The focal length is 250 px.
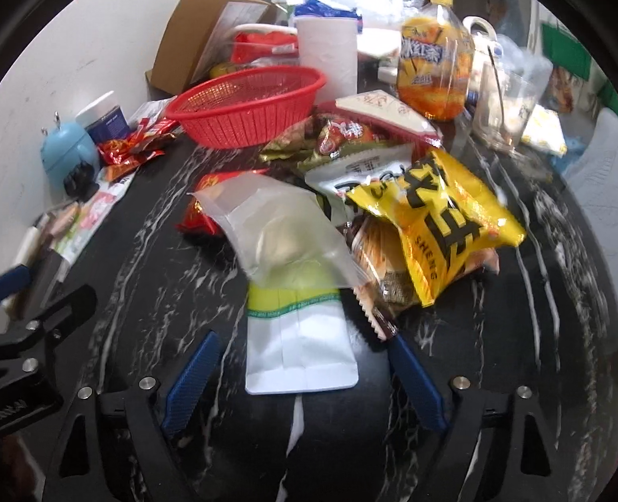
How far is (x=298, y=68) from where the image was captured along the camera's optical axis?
0.246 metres

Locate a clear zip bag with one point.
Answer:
(285, 231)

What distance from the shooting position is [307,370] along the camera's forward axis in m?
0.104

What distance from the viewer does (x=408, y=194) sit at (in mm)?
110

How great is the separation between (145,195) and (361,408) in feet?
0.831

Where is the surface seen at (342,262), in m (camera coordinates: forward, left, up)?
(0.116, -0.016, -0.005)

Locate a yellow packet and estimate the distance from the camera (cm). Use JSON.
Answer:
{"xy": [437, 219], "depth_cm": 9.8}

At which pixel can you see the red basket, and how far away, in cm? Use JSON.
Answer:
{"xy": [249, 104], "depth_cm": 16.6}

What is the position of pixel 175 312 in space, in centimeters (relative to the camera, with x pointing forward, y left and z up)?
(13.1, 8.2, -3.7)

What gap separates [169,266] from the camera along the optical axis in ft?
0.498

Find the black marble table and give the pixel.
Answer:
(529, 331)

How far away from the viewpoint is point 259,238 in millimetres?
97

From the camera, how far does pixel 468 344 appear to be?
0.362ft

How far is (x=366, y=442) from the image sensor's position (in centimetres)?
8.7

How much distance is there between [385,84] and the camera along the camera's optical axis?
1.208ft

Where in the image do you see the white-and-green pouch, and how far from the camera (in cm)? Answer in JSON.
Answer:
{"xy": [299, 347], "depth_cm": 10.9}

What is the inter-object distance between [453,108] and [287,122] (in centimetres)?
23.5

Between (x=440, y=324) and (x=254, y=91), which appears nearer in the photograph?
(x=440, y=324)

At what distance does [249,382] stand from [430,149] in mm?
163

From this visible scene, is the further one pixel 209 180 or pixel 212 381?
pixel 209 180

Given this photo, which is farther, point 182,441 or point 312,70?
point 312,70

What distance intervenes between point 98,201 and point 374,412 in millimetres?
328
